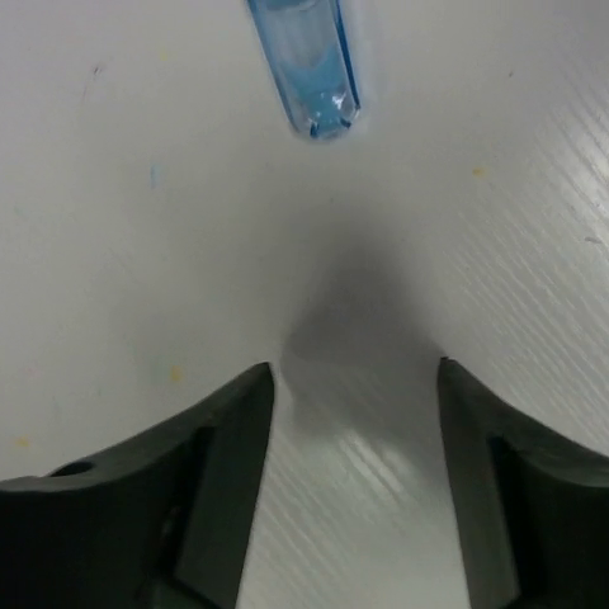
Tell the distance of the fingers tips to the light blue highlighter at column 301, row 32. 98 mm
